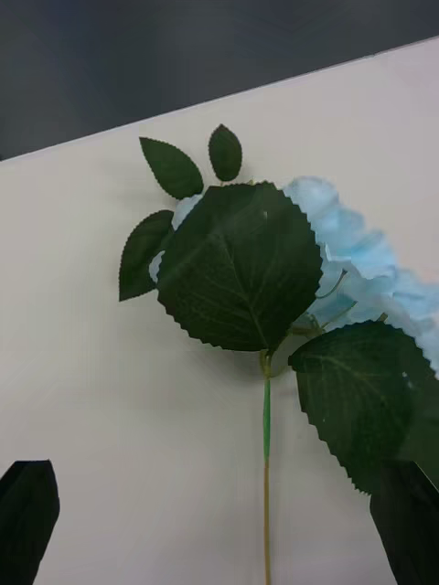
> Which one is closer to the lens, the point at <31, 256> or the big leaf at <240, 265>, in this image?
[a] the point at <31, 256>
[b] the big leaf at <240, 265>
b
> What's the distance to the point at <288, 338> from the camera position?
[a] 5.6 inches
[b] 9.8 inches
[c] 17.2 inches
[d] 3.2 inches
b
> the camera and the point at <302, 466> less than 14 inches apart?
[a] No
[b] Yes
b
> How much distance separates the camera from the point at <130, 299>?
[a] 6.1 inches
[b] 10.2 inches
b
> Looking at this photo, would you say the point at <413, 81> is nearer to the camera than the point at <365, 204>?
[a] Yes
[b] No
b
